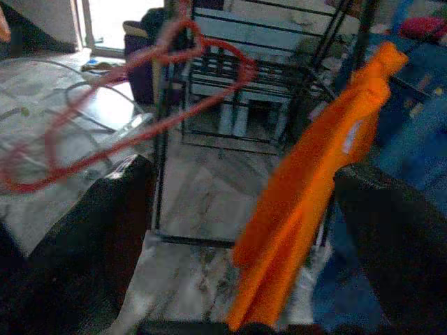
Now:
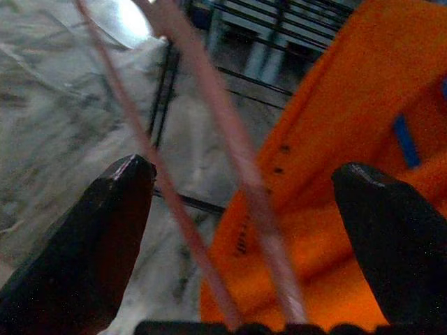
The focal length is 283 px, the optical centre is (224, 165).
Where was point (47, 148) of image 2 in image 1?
hidden
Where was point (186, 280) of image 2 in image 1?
[209, 310]
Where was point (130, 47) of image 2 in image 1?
[118, 129]
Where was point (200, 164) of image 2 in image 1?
[198, 209]
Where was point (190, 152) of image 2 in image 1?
[187, 202]
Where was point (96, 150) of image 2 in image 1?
hidden
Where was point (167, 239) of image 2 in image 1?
[183, 278]
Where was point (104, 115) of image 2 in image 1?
hidden
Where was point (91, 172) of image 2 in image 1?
hidden
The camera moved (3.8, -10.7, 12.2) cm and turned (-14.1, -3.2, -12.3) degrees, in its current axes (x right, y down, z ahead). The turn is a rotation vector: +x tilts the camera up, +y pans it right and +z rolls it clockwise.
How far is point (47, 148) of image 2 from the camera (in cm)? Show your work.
In image 1: hidden, so can't triangulate
Estimated depth ≈ 84.7 cm
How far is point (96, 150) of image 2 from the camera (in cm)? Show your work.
In image 1: hidden, so can't triangulate
Estimated depth ≈ 88.4 cm
